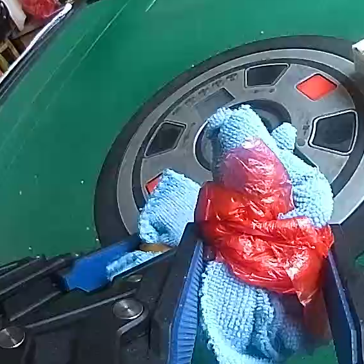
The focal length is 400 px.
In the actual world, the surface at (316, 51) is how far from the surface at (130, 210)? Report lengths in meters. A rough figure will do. 0.17 m
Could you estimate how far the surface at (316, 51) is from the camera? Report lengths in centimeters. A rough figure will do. 27 cm
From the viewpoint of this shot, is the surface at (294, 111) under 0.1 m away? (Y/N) N
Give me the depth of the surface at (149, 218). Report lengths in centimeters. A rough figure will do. 17 cm
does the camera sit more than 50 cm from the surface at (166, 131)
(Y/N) N
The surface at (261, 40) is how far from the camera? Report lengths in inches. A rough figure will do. 12 in
